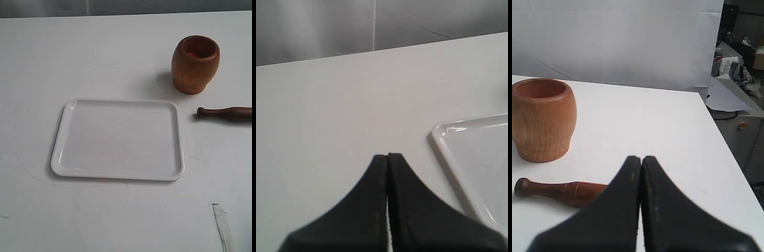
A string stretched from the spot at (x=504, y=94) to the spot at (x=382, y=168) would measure 400 mm.
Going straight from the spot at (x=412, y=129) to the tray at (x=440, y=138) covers 49 mm.
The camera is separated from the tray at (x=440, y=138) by 363 mm.
